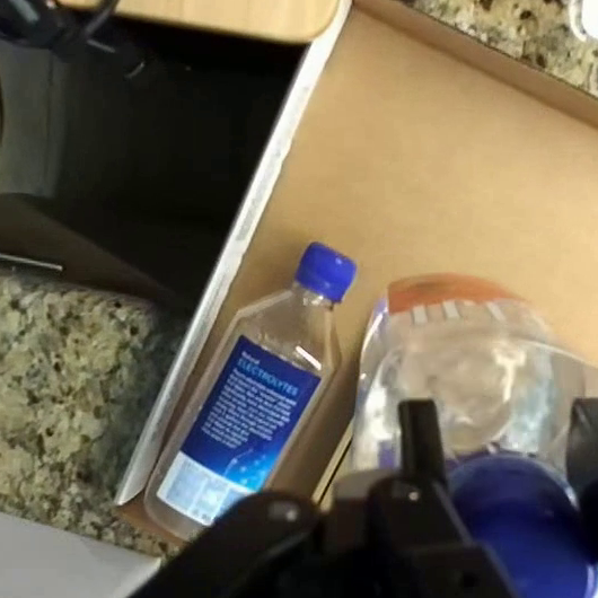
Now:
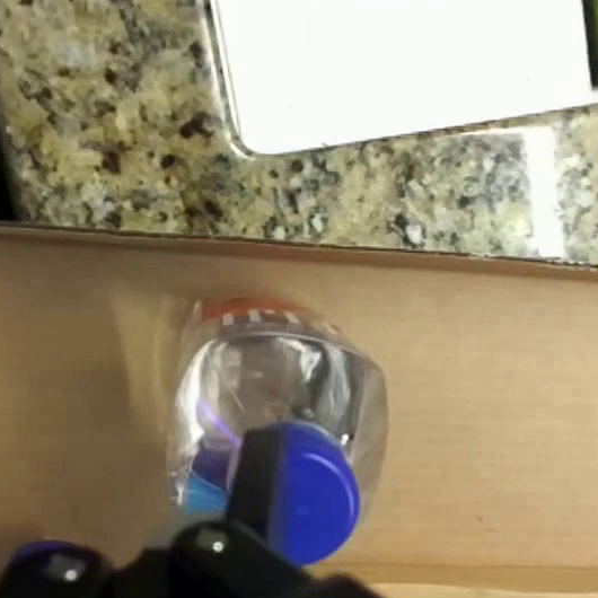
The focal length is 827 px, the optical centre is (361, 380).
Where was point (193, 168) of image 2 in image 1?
[541, 27]
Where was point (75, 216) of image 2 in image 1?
[444, 30]
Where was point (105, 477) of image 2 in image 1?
[381, 227]
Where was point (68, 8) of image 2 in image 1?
out of view
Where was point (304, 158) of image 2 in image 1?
out of view
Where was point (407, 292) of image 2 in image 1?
out of view
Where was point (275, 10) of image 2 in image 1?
out of view
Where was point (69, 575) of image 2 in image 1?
on the gripper
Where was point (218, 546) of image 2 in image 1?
on the gripper
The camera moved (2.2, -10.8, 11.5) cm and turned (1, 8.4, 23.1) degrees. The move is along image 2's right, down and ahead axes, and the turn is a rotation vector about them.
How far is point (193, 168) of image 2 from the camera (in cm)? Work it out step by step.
Same point in image 1: (541, 27)
Lens distortion: small
Corrected for the turn = (541, 27) rotated by (-1, -8.4, -23.1) degrees = (273, 29)
Shift in y = 29 - 168 = -139 px
Pixels from centre = 29 - 380 = -351 px
Depth = (focal length × move down - pixels from centre × move ahead) / shift = (827 × (-10.8) - (-351) × 11.5) / (-139) = (-8931.6 - (-4036.5)) / (-139) = -4895.1 / (-139) = 35.2 cm
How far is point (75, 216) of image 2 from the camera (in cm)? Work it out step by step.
Same point in image 1: (444, 30)
Lens distortion: small
Corrected for the turn = (444, 30) rotated by (-1, -8.4, -23.1) degrees = (184, 63)
Shift in y = 63 - 216 = -153 px
Pixels from centre = 63 - 380 = -317 px
Depth = (focal length × move down - pixels from centre × move ahead) / shift = (827 × (-10.8) - (-317) × 11.5) / (-153) = (-8931.6 - (-3645.5)) / (-153) = -5286.1 / (-153) = 34.5 cm
